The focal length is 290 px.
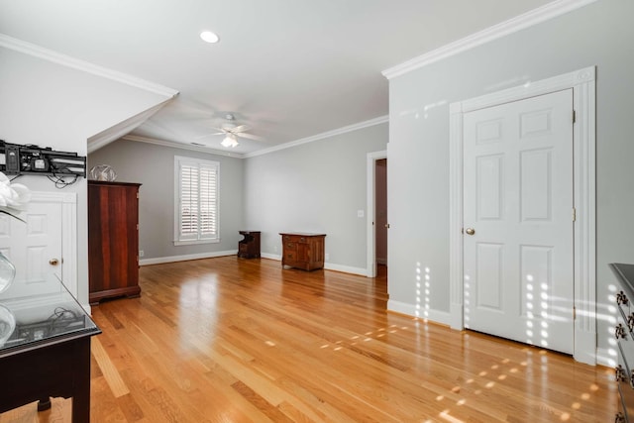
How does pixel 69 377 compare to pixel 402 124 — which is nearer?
pixel 69 377

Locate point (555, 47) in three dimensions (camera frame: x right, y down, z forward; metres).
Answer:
(1.94, -1.34, 2.36)

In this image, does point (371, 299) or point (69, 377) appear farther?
point (371, 299)

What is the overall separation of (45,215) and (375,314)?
143 inches

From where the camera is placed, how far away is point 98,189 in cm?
365

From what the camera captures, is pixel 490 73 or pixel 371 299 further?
pixel 371 299

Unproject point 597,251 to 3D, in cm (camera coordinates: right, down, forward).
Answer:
(211, 30, 217)

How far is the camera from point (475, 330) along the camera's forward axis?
2.77 m

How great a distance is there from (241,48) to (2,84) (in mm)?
2295

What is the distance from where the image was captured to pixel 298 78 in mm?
3592

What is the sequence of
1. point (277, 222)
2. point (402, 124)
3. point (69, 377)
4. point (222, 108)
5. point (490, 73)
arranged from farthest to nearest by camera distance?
point (277, 222) > point (222, 108) > point (402, 124) > point (490, 73) > point (69, 377)

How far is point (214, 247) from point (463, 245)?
241 inches

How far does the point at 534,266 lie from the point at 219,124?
16.6 ft

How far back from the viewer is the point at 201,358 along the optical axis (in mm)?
2283

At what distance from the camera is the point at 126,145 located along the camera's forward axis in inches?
237

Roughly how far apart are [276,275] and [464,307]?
3.27 meters

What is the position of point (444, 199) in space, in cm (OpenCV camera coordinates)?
(130, -12, 296)

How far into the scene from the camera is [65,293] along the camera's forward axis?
135cm

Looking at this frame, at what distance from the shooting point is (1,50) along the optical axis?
2.77m

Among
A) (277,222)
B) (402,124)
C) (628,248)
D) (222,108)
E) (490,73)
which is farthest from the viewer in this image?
(277,222)

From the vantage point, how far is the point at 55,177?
3025mm

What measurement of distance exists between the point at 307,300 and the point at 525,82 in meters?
3.24

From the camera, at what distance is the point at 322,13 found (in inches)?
95.9
